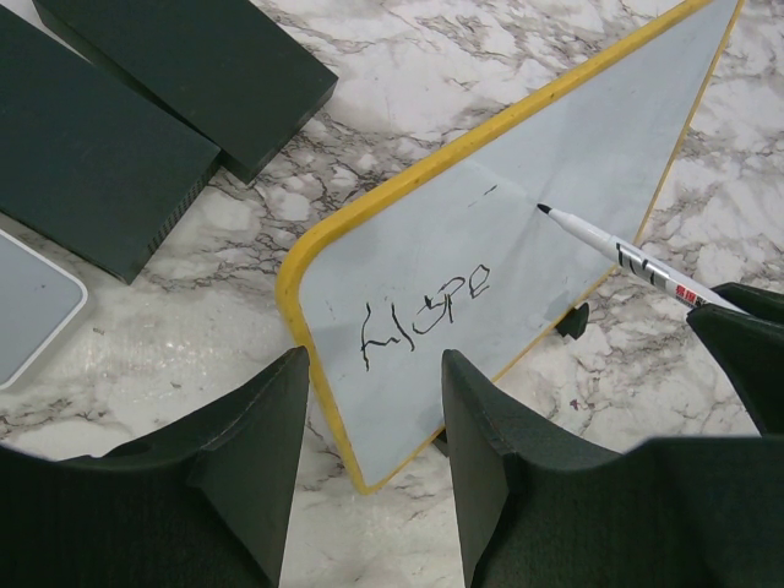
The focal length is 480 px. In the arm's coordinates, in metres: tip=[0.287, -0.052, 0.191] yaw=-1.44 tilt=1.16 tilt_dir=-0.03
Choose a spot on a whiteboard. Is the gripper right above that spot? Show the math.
Whiteboard: pixel (445, 260)
Going straight down, the gripper lands at: (342, 373)
Gap right in the picture ≈ 0.037 m
Gap up in the picture ≈ 0.045 m
Picture right, in the arm's axes = (cos(yaw), sin(yaw)) = (cos(-1.44), sin(-1.44)) = (0.130, -0.991)
Picture up, in the arm's axes = (-sin(yaw), cos(yaw)) = (0.991, 0.130)
Move = gap right · picture right + gap up · picture up = 0.037 · (0.130, -0.991) + 0.045 · (0.991, 0.130) = (0.049, -0.031) m
Goal = tip + move = (0.287, -0.052) + (0.049, -0.031) = (0.336, -0.083) m
Length of the move = √(0.049² + (-0.031)²) = 0.058 m
Lined up (within 0.02 m)? 0.058 ≥ 0.02, so no
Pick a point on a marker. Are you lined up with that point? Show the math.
Marker: pixel (690, 293)
Going straight down, the gripper lands at: (342, 373)
Gap right in the picture ≈ 0.134 m
Gap up in the picture ≈ 0.032 m
Picture right, in the arm's axes = (cos(yaw), sin(yaw)) = (cos(-1.44), sin(-1.44)) = (0.130, -0.991)
Picture up, in the arm's axes = (-sin(yaw), cos(yaw)) = (0.991, 0.130)
Move = gap right · picture right + gap up · picture up = 0.134 · (0.130, -0.991) + 0.032 · (0.991, 0.130) = (0.049, -0.129) m
Goal = tip + move = (0.287, -0.052) + (0.049, -0.129) = (0.336, -0.181) m
Length of the move = √(0.049² + (-0.129)²) = 0.138 m
Lined up (within 0.02 m)? 0.138 ≥ 0.02, so no
